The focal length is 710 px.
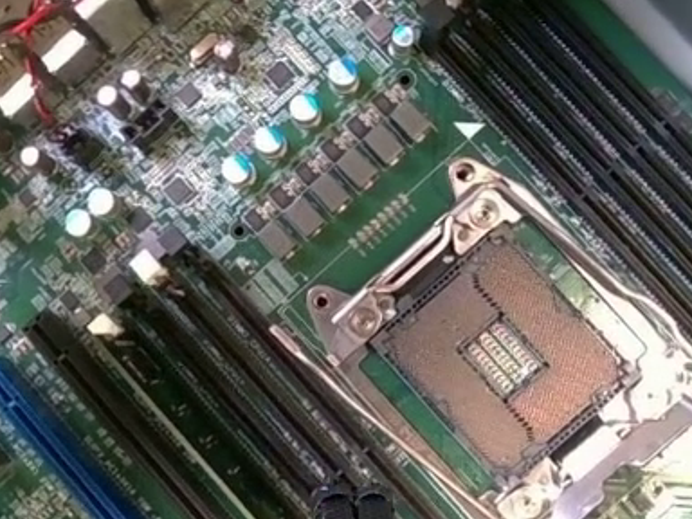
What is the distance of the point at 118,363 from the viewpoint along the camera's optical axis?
0.18 meters

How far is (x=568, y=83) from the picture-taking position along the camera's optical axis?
209 millimetres

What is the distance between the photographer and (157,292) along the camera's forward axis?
0.654 ft

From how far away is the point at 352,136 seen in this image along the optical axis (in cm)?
21.3

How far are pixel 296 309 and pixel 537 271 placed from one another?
7.0 centimetres

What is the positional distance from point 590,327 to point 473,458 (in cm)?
5.0

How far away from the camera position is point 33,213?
21.3 centimetres

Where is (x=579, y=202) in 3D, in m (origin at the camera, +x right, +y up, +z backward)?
(0.065, 0.016, -0.206)

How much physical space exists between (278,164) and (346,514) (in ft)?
0.36

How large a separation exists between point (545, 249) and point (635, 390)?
0.155ft

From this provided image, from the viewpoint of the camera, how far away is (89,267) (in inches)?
8.30

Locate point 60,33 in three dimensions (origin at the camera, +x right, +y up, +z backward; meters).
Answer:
(-0.081, 0.064, -0.201)

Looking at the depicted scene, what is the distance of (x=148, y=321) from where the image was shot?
0.668 ft

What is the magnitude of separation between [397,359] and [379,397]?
13mm

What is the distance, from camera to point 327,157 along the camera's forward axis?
213 mm

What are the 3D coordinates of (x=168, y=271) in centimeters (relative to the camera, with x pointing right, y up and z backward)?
(-5.1, -0.3, -20.1)

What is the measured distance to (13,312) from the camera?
21.1cm

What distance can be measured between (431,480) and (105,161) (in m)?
0.14
